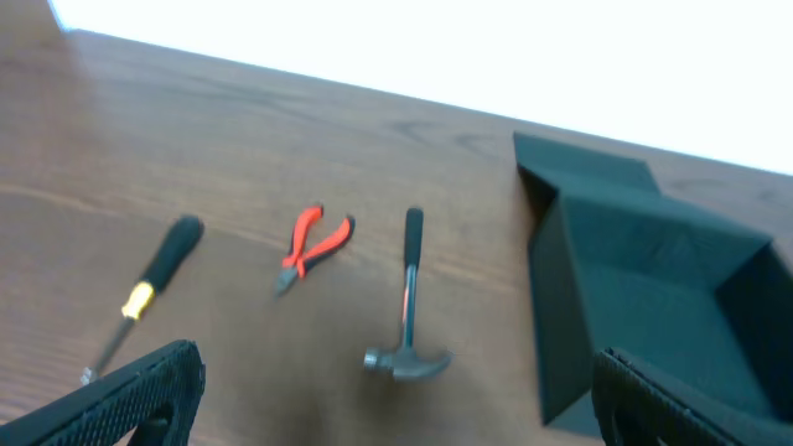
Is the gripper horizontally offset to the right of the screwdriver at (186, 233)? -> Yes
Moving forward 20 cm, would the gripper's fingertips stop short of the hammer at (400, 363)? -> No
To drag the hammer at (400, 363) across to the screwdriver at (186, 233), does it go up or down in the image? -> Up
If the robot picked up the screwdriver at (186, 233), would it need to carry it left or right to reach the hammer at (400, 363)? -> Right
